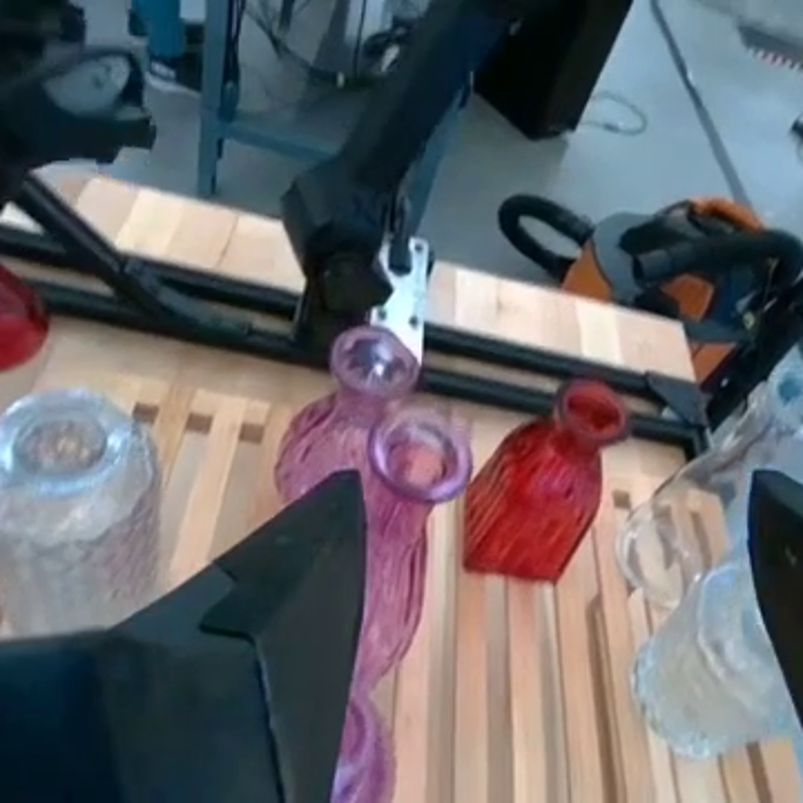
To come in line with the gripper, should the small vase near <422, 465> be moved right or left in this photo?
Answer: Right.
When the red vase near <536, 489> is moved over to the small vase near <422, 465>, does it end up farther from the camera or closer to it?
Answer: Closer.
